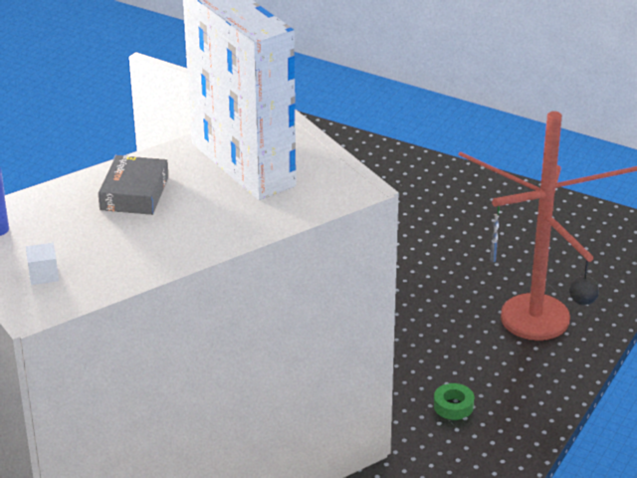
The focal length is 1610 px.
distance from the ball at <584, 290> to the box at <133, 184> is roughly 0.70 m
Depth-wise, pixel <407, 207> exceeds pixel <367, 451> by 0.53 m.
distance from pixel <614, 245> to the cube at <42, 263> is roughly 1.16 m
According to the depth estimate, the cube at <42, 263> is 1.85 m from the camera.
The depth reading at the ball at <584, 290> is 2.31 m.
